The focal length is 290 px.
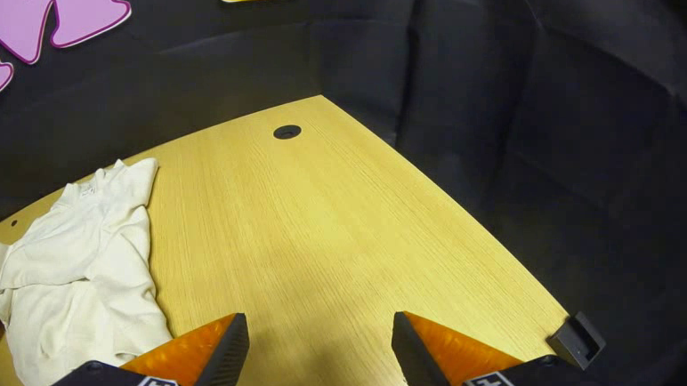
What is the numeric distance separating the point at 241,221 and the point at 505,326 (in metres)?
0.375

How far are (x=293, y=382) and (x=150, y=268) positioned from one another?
0.259 m

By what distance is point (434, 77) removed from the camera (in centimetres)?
59.6

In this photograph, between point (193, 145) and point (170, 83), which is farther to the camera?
point (193, 145)

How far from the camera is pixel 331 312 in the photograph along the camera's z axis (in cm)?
28.1

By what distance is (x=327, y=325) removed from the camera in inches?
10.63

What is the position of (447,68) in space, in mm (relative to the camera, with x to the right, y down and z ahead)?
(243, -319, 564)

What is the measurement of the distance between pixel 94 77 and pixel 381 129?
2.309ft

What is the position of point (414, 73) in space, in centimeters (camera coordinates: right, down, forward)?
(17.9, -32.7, 62.5)

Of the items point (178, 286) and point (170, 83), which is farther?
point (170, 83)

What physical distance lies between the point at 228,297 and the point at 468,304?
0.906 feet

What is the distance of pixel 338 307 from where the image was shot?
28.6cm

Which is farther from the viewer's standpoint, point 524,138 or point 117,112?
point 524,138

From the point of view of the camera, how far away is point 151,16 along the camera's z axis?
1.032 feet

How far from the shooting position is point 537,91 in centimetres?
45.2

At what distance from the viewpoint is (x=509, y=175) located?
0.617 m

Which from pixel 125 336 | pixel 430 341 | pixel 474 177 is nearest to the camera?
pixel 430 341

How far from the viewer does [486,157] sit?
0.642m

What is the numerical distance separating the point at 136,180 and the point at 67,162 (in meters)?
0.243

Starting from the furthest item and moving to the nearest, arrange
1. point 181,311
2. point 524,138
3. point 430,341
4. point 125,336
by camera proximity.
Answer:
point 524,138, point 181,311, point 125,336, point 430,341

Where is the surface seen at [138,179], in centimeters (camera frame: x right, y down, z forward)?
(-37.5, -3.1, 42.7)

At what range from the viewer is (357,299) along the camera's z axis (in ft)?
0.961

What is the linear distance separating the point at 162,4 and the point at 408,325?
58.2cm
